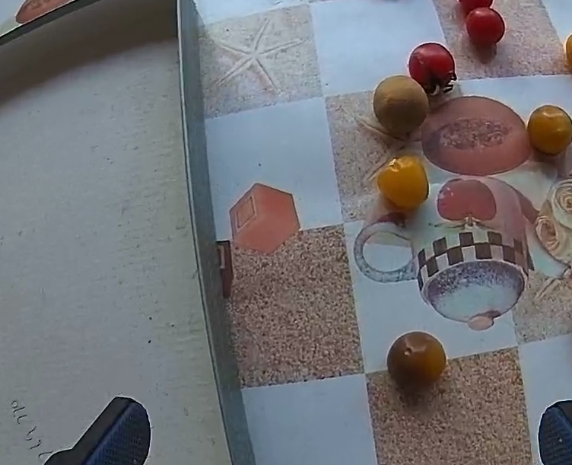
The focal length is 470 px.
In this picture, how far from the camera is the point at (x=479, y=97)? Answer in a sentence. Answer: The estimated depth of the point at (x=479, y=97) from the camera is 21.0 cm.
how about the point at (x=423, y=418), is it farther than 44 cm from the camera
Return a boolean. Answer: False
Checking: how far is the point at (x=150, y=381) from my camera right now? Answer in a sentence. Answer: Measured from the camera, the point at (x=150, y=381) is 19.6 cm away.
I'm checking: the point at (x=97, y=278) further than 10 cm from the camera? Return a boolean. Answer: True
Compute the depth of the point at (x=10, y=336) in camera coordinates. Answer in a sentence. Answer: Judging by eye, the point at (x=10, y=336) is 21.4 cm from the camera.
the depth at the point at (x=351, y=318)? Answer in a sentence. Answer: In this image, the depth of the point at (x=351, y=318) is roughly 19.4 cm.
